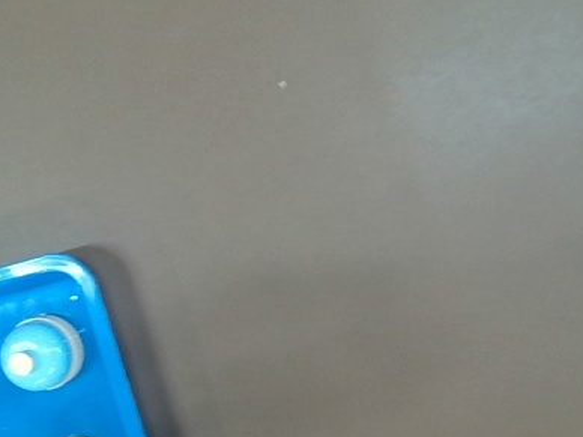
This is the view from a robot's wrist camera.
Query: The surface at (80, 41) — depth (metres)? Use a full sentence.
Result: The surface at (80, 41) lies at roughly 0.491 m from the camera.
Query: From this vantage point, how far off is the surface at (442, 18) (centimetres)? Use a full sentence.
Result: Relative to the camera, the surface at (442, 18) sits at a depth of 45.0 cm.
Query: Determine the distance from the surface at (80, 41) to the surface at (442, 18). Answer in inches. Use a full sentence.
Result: The distance from the surface at (80, 41) to the surface at (442, 18) is 11.3 in.
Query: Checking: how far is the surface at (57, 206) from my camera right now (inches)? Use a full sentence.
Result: The distance between the lens and the surface at (57, 206) is 19.7 in.
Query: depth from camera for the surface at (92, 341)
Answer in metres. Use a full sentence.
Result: In this image, the depth of the surface at (92, 341) is roughly 0.501 m.
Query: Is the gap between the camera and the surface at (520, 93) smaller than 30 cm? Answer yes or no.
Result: no
